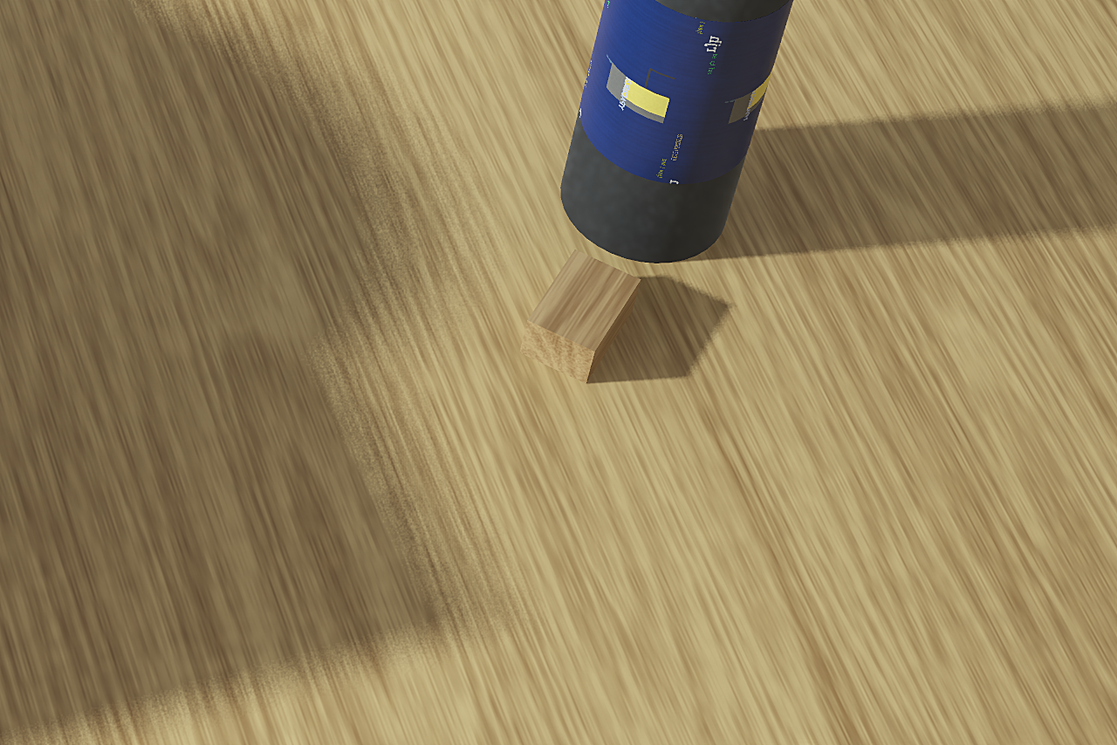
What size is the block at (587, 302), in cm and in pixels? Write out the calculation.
True span ≈ 4.1 cm
Endpoints: (548, 365), (611, 266)
Apparent span = √((611 - 548)² + (365 - 266)²) = 117 px
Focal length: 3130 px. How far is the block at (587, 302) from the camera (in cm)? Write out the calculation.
Distance from the camera = focal length · true span / apparent span = 3130 · 4.1 / 117 = 109.7 cm
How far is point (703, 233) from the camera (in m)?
1.084
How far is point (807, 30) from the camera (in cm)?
117.8
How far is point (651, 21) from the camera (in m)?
1.008
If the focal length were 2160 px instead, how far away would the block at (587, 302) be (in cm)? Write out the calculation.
Distance from the camera = focal length · true span / apparent span = 2160 · 4.1 / 117 = 75.7 cm
